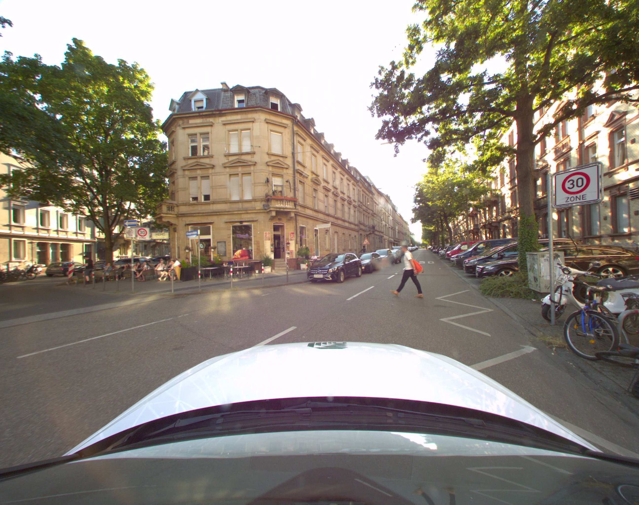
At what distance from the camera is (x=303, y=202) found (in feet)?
71.0

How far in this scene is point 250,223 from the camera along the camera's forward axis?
725 inches

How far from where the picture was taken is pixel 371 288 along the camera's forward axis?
9.58 m

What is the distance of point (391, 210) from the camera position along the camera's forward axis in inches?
2999

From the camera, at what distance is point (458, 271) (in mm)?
15700

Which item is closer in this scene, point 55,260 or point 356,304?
point 356,304

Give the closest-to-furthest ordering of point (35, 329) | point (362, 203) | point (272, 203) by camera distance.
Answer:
point (35, 329), point (272, 203), point (362, 203)

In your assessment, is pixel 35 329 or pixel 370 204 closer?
pixel 35 329

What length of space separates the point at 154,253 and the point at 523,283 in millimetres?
58351

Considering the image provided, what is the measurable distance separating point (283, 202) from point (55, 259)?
94.3 ft

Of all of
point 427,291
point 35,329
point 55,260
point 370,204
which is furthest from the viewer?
point 370,204

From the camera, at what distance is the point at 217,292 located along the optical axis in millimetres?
10640

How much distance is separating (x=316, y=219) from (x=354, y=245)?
14.1 metres

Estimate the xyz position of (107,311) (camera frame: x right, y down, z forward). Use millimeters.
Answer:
(-6992, 1917, 7734)

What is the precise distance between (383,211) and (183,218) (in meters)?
51.3

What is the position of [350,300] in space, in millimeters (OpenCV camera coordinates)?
(803, 1509, 7332)

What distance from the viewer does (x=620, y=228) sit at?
45.2 feet

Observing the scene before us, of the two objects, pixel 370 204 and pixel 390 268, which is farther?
pixel 370 204

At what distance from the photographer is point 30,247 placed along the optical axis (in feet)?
78.4

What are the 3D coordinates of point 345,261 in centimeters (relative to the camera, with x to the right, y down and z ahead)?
(115, 56, 1281)

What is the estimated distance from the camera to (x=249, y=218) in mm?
18418

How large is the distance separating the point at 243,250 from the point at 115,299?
368 inches

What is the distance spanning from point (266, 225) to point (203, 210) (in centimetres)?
521
